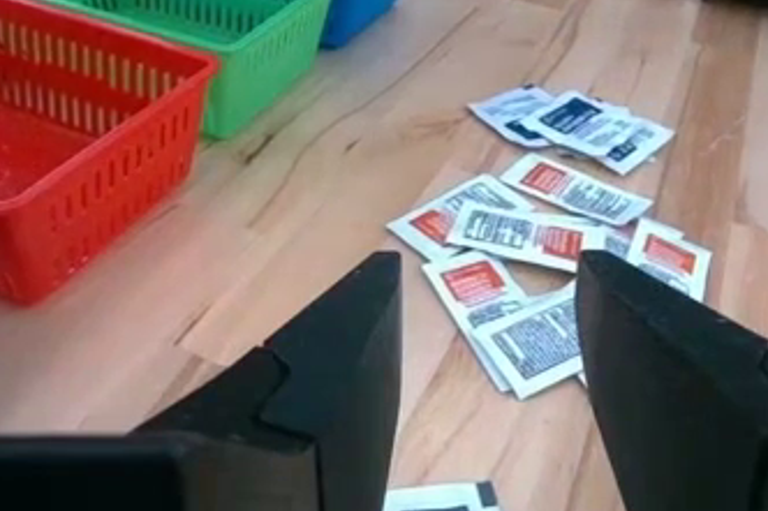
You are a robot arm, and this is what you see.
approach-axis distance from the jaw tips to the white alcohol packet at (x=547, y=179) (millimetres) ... 232
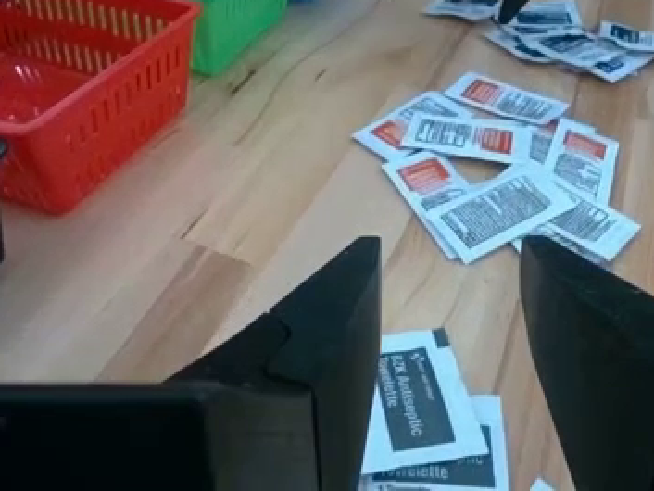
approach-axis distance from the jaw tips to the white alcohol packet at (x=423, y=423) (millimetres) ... 54
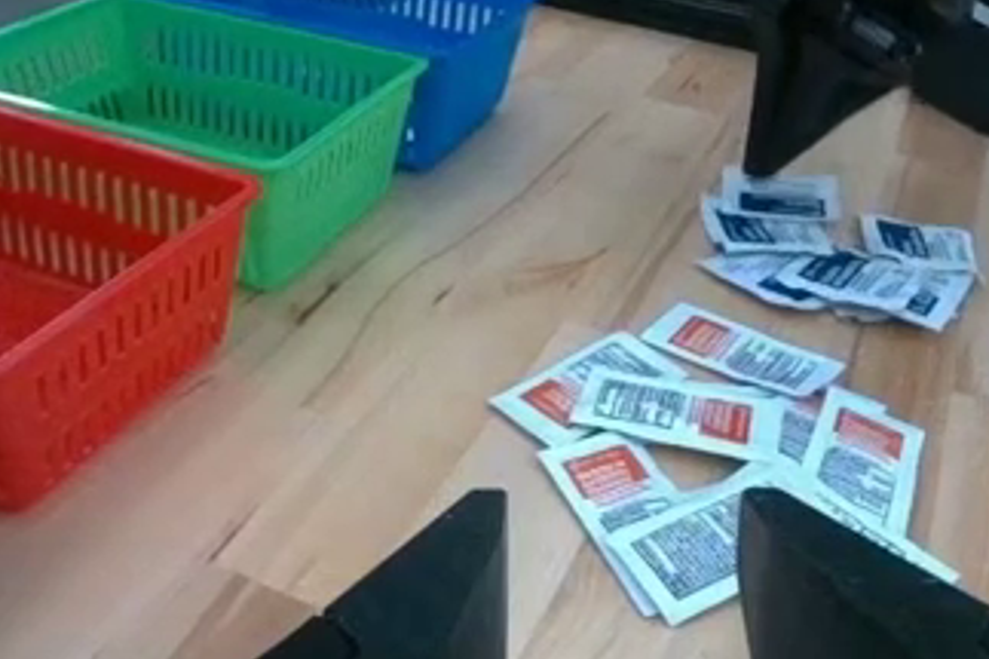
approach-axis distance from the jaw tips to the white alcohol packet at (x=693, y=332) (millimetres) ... 237
